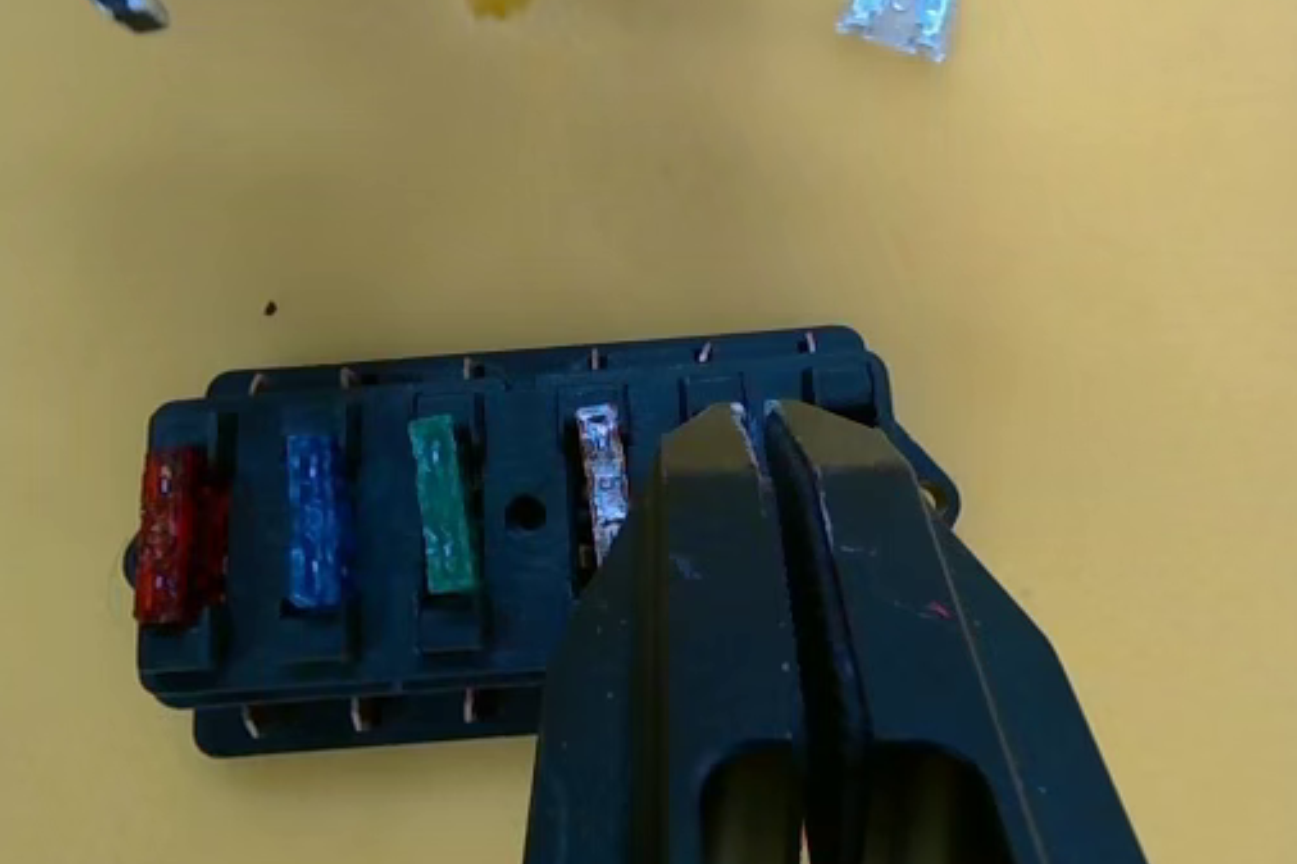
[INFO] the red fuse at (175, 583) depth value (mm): 111
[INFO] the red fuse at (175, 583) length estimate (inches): 0.8
